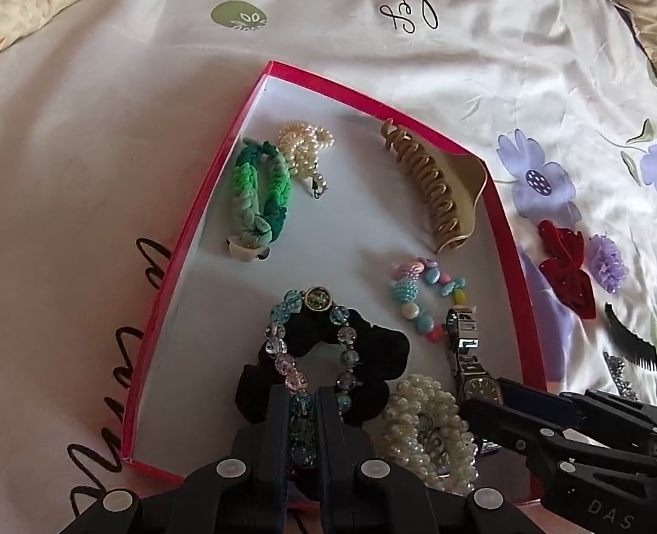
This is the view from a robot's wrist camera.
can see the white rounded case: nope
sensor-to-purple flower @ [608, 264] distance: 14 in
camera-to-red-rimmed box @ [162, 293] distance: 5 in
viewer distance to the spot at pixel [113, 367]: 5 in
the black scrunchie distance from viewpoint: 6 in
